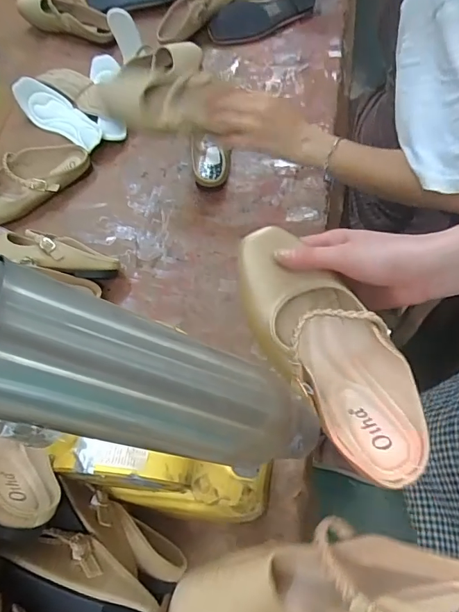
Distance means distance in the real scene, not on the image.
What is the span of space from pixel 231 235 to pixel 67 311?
1.776ft

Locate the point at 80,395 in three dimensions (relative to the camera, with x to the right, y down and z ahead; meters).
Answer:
(-0.057, 0.034, 0.167)

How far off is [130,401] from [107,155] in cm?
65.2

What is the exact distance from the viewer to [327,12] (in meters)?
0.90

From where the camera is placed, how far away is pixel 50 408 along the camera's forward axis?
16.0cm

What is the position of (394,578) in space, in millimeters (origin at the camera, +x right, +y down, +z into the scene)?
(119, 197, 323)

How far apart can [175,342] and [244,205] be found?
543 millimetres

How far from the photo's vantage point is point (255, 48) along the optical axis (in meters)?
0.85

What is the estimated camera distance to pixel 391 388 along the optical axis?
33.4 centimetres

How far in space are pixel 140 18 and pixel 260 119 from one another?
1.450 ft

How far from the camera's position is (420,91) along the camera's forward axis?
19.68 inches

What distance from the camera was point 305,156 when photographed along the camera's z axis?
58.4cm

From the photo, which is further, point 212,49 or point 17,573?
point 212,49

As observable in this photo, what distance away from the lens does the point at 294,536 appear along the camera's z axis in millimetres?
505

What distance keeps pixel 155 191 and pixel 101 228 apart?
0.348ft

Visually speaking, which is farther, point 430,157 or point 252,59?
point 252,59

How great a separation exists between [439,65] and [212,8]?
0.55m

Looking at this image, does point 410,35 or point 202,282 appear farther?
point 202,282

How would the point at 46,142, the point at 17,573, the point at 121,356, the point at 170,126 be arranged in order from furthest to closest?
the point at 46,142 > the point at 170,126 > the point at 17,573 > the point at 121,356

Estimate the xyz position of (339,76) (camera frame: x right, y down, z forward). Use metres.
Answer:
(0.205, -0.429, 0.826)

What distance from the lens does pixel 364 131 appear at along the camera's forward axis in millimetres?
802

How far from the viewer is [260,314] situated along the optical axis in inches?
14.73

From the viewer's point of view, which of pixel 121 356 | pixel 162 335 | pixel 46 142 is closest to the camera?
pixel 121 356
